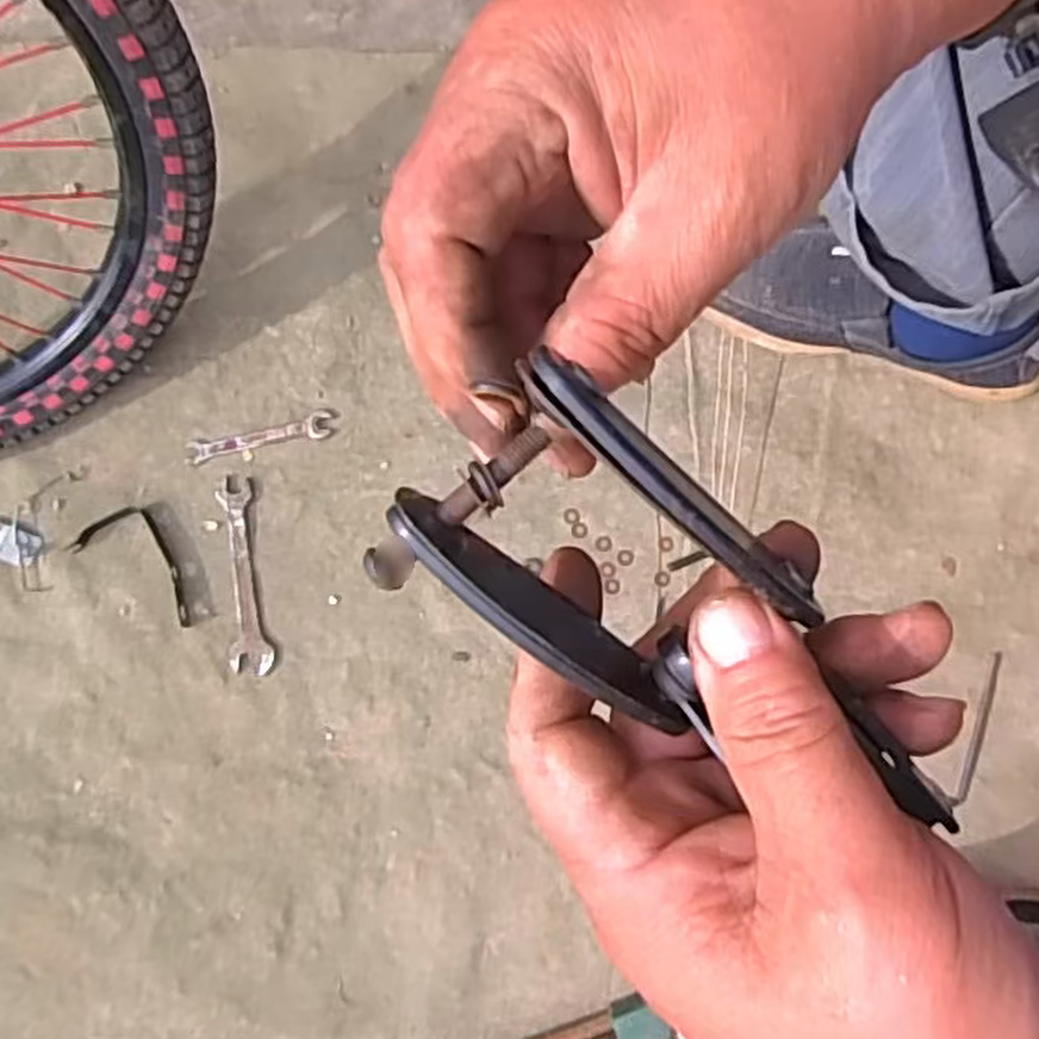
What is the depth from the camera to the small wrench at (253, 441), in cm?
71.5
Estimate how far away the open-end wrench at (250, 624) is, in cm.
69.5
